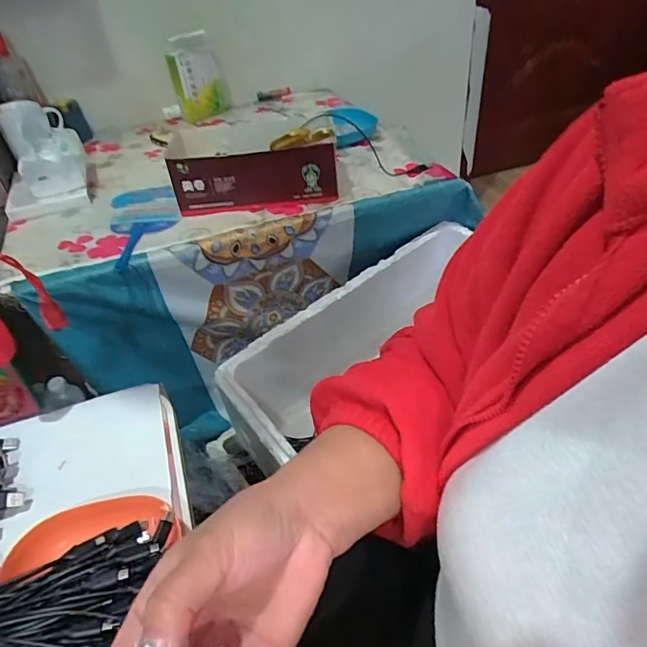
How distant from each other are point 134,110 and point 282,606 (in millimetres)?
1045

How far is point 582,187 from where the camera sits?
0.752ft

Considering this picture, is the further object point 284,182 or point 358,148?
point 358,148

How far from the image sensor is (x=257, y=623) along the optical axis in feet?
0.846

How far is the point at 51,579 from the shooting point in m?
0.353

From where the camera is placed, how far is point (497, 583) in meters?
0.239

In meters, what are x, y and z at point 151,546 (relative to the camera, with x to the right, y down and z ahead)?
(-0.129, 0.167, 0.373)

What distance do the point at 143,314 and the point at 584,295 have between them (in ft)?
2.231

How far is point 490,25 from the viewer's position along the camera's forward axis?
1485mm

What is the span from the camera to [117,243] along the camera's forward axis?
28.54 inches

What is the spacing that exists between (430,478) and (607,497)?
0.405 feet

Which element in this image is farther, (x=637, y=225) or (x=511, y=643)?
(x=511, y=643)

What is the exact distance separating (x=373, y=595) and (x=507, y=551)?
0.689 ft

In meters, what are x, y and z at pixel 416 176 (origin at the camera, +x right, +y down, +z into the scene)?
(0.155, -0.246, 0.831)

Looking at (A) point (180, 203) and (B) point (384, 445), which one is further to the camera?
(A) point (180, 203)

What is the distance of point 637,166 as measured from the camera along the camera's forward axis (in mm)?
197

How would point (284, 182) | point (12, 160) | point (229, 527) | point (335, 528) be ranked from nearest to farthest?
point (229, 527), point (335, 528), point (284, 182), point (12, 160)

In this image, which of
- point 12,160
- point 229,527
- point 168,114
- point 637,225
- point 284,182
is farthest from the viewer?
point 168,114

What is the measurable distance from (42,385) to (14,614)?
691 mm

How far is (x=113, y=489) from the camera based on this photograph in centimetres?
45.0

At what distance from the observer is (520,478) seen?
0.781ft

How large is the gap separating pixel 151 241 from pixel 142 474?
0.380 m

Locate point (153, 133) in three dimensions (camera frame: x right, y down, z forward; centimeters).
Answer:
(-34.7, -38.9, 101.6)
